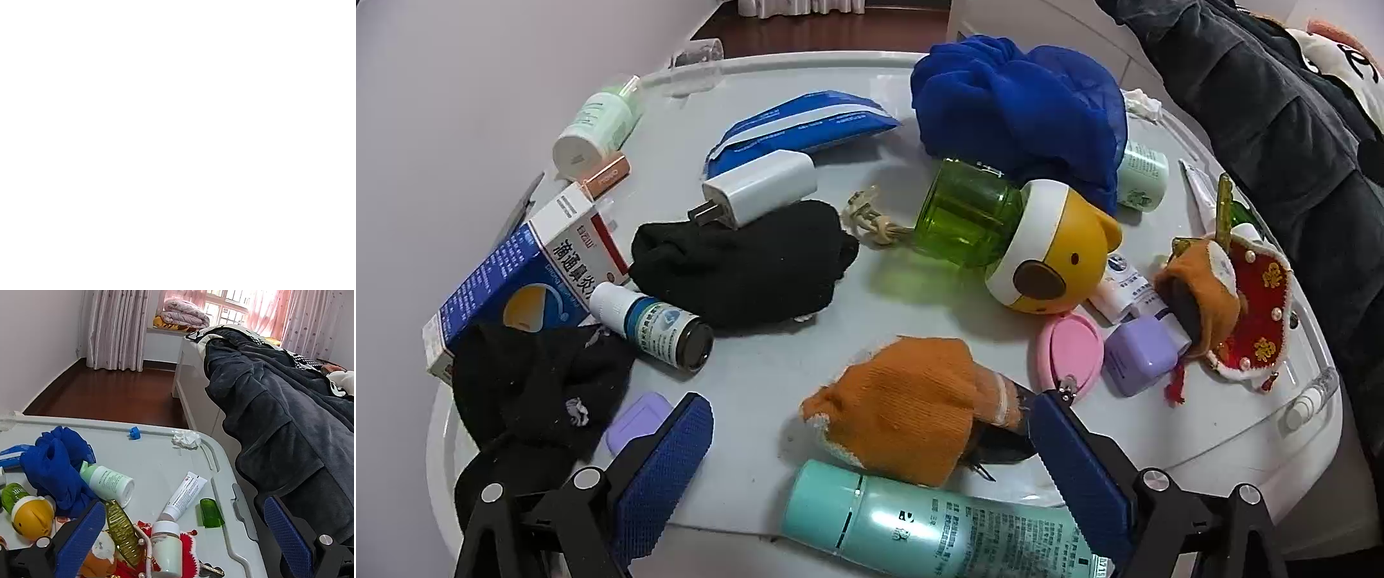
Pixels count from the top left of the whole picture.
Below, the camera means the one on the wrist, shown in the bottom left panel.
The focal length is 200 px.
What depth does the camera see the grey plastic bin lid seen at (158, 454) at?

38.6cm from the camera.

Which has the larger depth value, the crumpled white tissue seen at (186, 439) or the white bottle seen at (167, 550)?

The crumpled white tissue, it's more distant.

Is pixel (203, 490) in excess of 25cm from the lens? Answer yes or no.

Yes

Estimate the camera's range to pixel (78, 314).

The camera is 140.6cm from pixel (78, 314).

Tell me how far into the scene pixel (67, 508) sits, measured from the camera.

It's roughly 21.4cm from the lens.

